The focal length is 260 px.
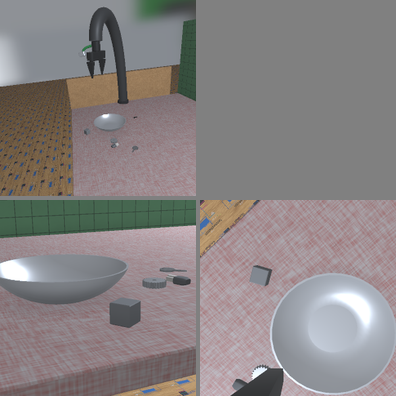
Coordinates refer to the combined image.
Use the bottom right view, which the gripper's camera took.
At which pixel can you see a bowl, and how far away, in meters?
[333,333], 0.423 meters

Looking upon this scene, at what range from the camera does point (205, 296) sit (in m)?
0.442

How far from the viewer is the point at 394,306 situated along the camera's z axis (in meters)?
0.407

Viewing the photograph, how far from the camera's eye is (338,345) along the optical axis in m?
0.426

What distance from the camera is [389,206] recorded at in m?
0.382

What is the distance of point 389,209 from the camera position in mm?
382

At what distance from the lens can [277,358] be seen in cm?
40.1

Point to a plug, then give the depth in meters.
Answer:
[239, 384], 0.450 meters

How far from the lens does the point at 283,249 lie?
41.3cm

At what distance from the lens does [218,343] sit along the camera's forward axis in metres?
0.454

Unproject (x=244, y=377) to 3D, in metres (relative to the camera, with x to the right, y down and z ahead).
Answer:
(-0.091, 0.136, 0.460)

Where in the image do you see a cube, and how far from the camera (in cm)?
(260,275), 39.9 cm
